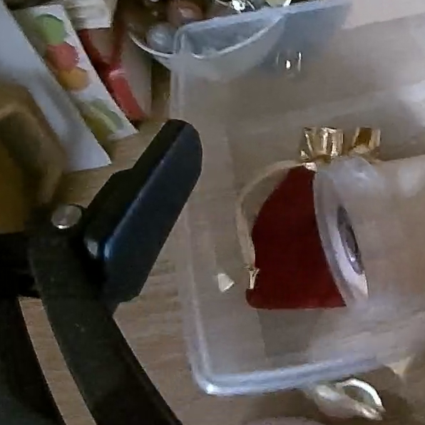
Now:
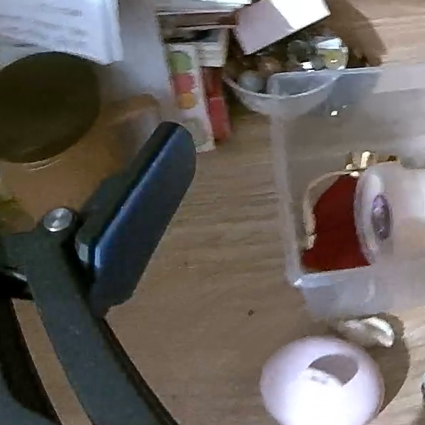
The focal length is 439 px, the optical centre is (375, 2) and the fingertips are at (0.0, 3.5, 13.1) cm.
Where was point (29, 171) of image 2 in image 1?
out of view
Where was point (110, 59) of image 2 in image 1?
out of view
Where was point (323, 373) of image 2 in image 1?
out of view
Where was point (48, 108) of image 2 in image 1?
out of view
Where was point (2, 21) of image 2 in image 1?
out of view
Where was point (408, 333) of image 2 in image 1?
[405, 390]
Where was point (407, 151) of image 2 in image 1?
[394, 109]
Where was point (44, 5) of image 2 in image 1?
out of view
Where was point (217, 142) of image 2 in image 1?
[137, 124]
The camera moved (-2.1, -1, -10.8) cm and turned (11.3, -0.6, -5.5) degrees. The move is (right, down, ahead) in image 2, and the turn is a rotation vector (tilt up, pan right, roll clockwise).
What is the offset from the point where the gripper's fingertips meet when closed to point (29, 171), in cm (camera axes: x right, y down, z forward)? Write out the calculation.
Same point in image 1: out of view, so can't triangulate
Depth by eye ~ 15.9 cm
Right of the camera ~ -17.7 cm
Down from the camera ~ 8.6 cm
From the fingertips = (right, down, depth) - fingertips = (-17.7, 8.6, 15.9) - (0.0, 3.5, 13.1) = (-17.7, 5.1, 2.8) cm
Between the fingers? no
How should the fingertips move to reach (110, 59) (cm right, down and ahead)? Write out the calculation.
Same point in image 1: out of view, so can't triangulate
Depth by eye ~ 18.3 cm
Right of the camera ~ -12.8 cm
Down from the camera ~ 2.8 cm
From the fingertips = (right, down, depth) - fingertips = (-12.8, 2.8, 18.3) - (0.0, 3.5, 13.1) = (-12.8, -0.7, 5.2) cm
Between the fingers? no
